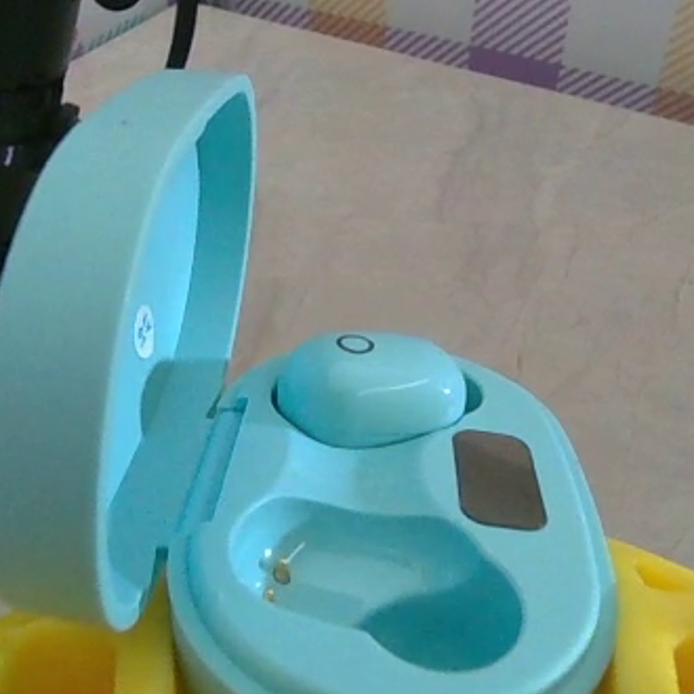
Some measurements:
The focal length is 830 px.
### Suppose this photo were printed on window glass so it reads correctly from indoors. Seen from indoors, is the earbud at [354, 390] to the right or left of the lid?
Right

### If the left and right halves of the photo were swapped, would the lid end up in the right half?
Yes

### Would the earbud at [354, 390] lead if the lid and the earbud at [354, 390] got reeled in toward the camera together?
No

